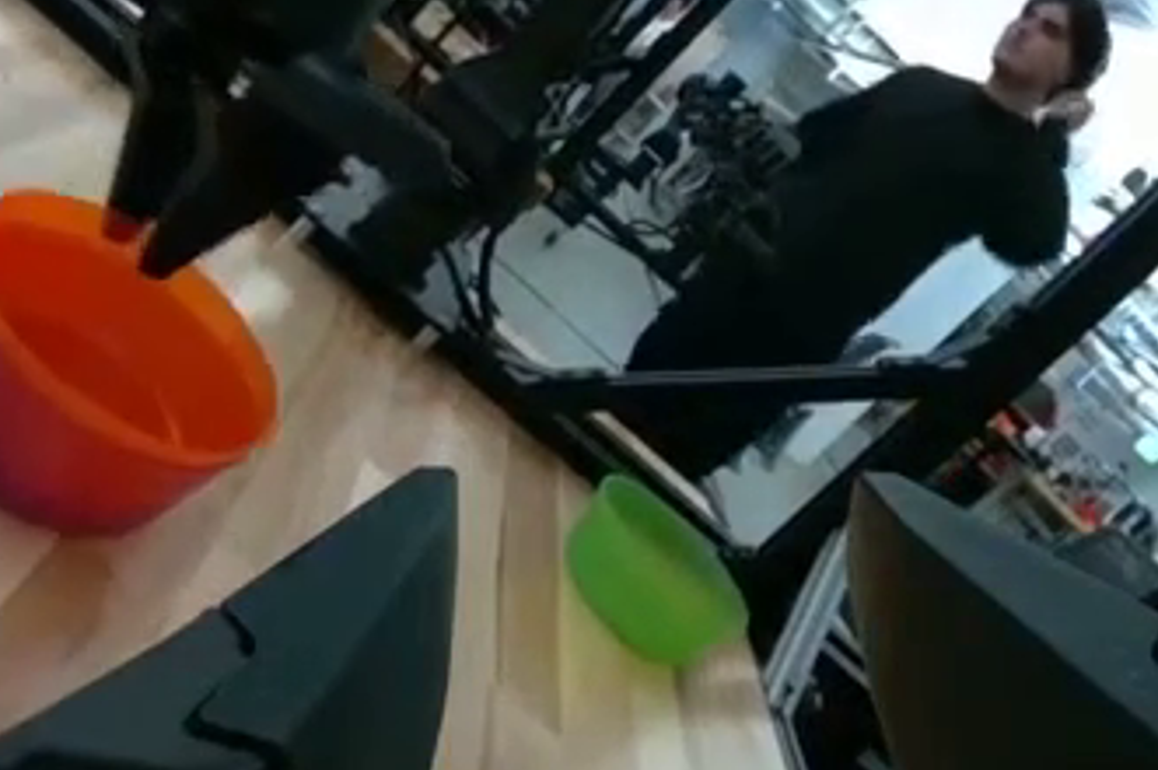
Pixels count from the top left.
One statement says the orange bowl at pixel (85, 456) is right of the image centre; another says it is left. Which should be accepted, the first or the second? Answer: The second
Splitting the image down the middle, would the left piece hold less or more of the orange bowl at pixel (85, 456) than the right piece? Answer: More
